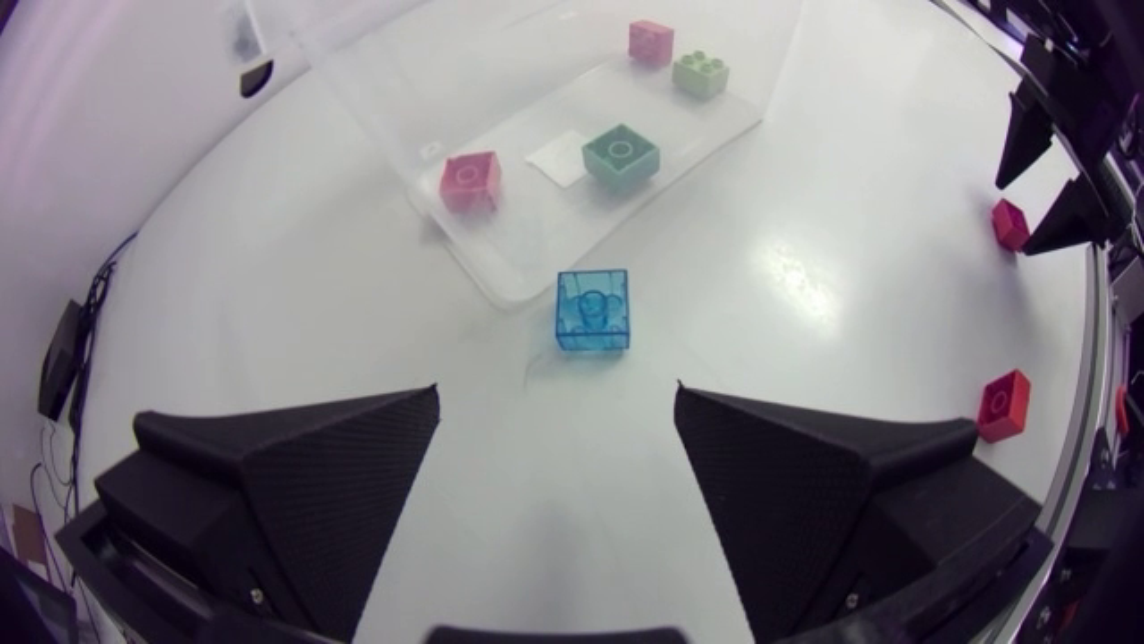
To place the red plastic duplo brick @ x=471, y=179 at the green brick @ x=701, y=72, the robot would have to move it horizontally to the right in the image.
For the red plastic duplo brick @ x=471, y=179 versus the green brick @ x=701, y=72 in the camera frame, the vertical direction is down.
